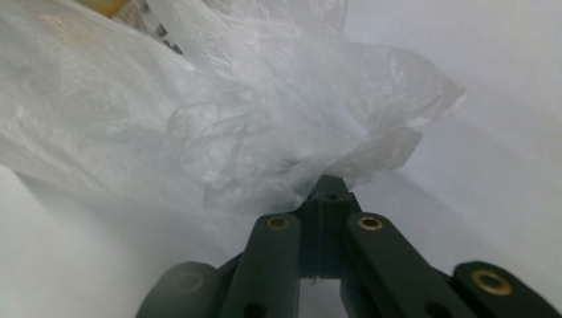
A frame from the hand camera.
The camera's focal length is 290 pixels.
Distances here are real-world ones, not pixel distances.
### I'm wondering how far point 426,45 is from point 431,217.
9.1 centimetres

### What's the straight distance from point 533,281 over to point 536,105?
8.0 centimetres

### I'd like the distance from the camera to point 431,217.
12.3 centimetres

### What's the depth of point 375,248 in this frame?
6.2 centimetres

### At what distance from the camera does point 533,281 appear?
11.0 centimetres

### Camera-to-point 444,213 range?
12.3 centimetres

